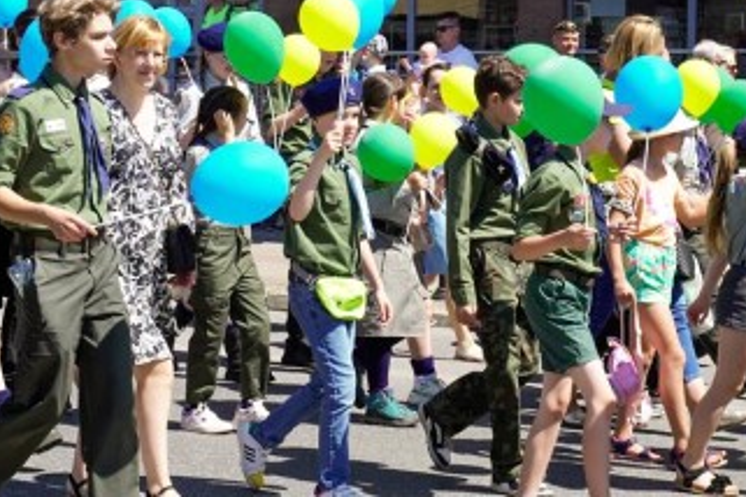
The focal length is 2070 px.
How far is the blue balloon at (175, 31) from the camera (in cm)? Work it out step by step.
Edge pixels: (165, 6), (184, 55)
Actual span: about 28.1 cm
Apparent span = sqrt((184 - 165)^2 + (55 - 6)^2) = 53 px
Depth = focal length * actual span / apparent span = 2070 * 28.1 / 53 = 1097.5 cm
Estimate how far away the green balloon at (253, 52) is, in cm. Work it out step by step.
Edge pixels: (253, 10), (253, 83)
Actual span: about 30.6 cm
Apparent span = 83 - 10 = 73 px
Depth = focal length * actual span / apparent span = 2070 * 30.6 / 73 = 867.7 cm
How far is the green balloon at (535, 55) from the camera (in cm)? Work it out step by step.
Edge pixels: (504, 54), (559, 54)
Actual span: about 22.2 cm
Apparent span = 559 - 504 = 55 px
Depth = focal length * actual span / apparent span = 2070 * 22.2 / 55 = 835.5 cm
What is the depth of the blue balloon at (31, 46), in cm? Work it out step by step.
Edge pixels: (33, 18), (33, 82)
Actual span: about 29.1 cm
Apparent span = 82 - 18 = 64 px
Depth = focal length * actual span / apparent span = 2070 * 29.1 / 64 = 941.2 cm
